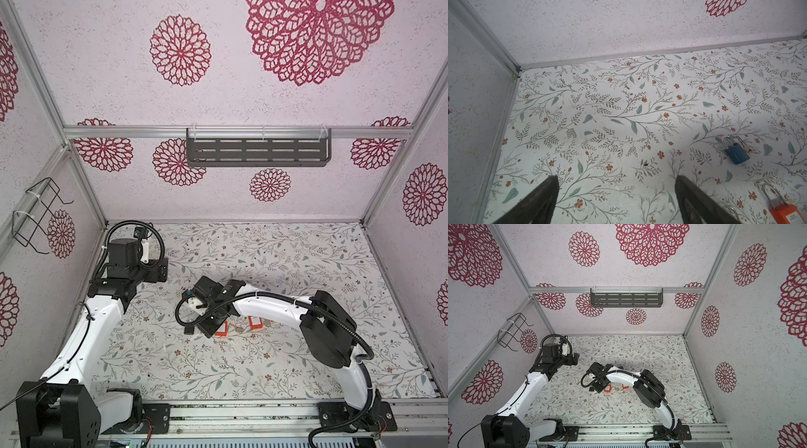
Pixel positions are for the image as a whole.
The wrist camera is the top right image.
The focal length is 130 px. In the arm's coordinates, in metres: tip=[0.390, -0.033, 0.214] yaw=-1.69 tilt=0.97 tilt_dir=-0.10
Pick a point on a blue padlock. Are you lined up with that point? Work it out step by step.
Blue padlock: at (737, 153)
Where the gripper would land, going straight down: (617, 183)
Gap right in the image ≈ 0.281 m
Gap up in the image ≈ 0.057 m
Image right, in the arm's axes = (cos(yaw), sin(yaw)) = (cos(-1.69), sin(-1.69)) = (-0.119, -0.993)
Image up, in the arm's axes = (-sin(yaw), cos(yaw)) = (0.993, -0.119)
Move = gap right × image right + gap up × image up = 0.281 × (-0.119, -0.993) + 0.057 × (0.993, -0.119) = (0.023, -0.286) m
New position = tip + move = (0.390, -0.033) + (0.023, -0.286) = (0.413, -0.319) m
Distance to move = √(0.023² + (-0.286)²) = 0.287 m
Lined up (within 0.02 m)? 0.287 ≥ 0.02, so no
